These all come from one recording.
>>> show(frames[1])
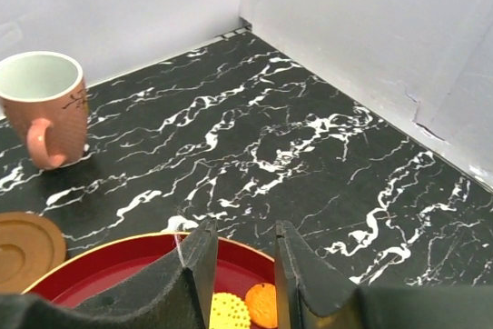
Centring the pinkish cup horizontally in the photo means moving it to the right.
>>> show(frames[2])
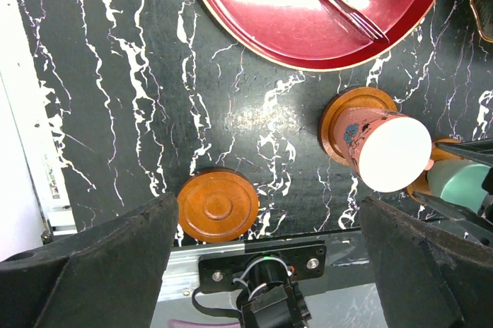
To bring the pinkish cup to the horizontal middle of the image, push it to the left.
